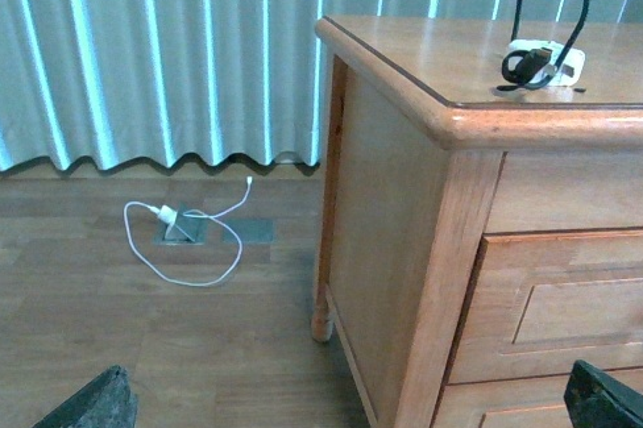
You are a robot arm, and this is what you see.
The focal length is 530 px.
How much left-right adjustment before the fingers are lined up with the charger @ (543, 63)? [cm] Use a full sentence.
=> The sideways correction needed to align the end effector with the charger @ (543, 63) is 15.6 cm right.
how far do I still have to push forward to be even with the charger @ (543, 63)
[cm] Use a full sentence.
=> The along-axis distance from the fingertips to the charger @ (543, 63) works out to 28.8 cm.
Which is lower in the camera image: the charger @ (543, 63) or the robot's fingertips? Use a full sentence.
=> The robot's fingertips are lower in the camera image.
